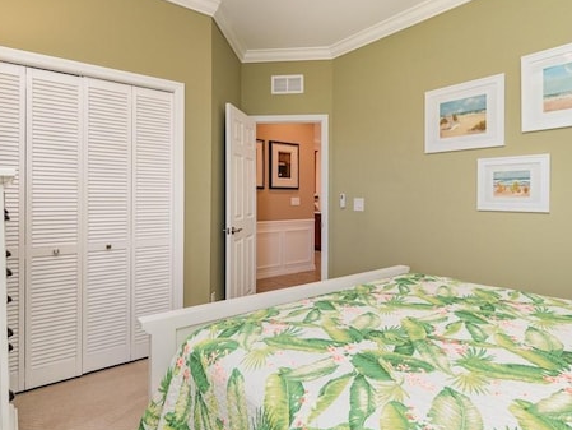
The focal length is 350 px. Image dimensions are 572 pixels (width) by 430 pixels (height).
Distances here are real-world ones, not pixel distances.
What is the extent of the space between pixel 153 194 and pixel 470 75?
2520 mm

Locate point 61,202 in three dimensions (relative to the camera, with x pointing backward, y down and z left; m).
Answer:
(-2.32, -0.09, 1.43)

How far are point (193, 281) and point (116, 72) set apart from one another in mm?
1631

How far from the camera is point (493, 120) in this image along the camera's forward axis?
231cm

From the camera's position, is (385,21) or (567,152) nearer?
(567,152)

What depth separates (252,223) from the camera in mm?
3679

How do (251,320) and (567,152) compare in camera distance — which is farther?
(567,152)

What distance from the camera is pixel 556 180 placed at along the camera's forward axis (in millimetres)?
2040

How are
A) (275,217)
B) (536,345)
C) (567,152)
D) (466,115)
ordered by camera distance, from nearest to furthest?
(536,345)
(567,152)
(466,115)
(275,217)

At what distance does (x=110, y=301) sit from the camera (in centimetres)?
252

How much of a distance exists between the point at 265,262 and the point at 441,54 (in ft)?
11.9

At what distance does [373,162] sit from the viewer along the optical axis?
3.18 m

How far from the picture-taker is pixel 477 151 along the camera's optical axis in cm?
242

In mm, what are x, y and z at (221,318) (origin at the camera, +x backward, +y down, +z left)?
(-1463, 420, 260)

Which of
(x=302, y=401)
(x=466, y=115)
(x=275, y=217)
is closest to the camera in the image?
(x=302, y=401)

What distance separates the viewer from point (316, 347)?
1070 millimetres

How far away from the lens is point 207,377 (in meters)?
1.06

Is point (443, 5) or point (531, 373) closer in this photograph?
point (531, 373)

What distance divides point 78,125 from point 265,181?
305 centimetres

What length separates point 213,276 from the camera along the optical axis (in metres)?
3.00

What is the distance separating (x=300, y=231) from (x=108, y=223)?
11.4 feet

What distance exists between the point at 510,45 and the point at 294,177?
364cm

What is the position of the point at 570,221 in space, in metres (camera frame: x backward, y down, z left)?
(-2.00, 0.04, -1.74)
